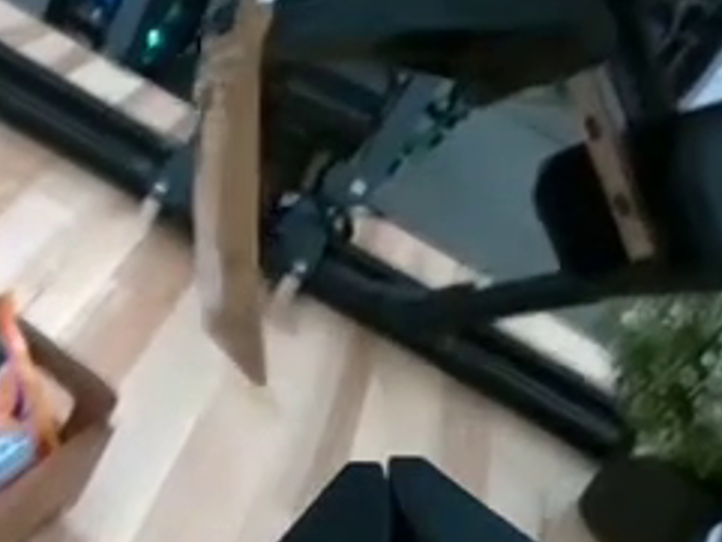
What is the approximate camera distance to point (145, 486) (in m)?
0.449

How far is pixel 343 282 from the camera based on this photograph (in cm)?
67.1

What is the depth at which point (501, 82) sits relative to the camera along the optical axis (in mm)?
233

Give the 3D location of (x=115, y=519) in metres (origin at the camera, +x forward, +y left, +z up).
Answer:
(0.424, 0.111, -0.112)

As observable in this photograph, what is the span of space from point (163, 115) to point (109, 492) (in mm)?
403

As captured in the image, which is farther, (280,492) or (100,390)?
(280,492)

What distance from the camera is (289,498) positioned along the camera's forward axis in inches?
19.50

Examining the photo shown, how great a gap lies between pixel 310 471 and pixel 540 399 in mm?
226

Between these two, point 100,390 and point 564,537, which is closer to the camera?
point 100,390

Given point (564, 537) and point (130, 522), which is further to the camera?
point (564, 537)

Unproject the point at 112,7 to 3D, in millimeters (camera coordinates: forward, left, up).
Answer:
(2209, 567, 594)

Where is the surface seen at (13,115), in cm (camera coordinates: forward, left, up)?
(64.9, 23.5, 10.4)

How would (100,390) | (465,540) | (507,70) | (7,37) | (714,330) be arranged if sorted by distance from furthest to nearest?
(7,37)
(714,330)
(100,390)
(507,70)
(465,540)

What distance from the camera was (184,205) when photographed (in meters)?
0.645

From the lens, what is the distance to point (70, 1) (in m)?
2.240

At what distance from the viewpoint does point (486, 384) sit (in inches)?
26.89

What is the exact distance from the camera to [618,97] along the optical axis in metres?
0.231

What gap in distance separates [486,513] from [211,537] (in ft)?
1.240

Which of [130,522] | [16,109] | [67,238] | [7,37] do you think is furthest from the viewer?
[7,37]

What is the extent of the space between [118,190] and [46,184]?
0.053m

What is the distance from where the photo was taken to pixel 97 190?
642 millimetres
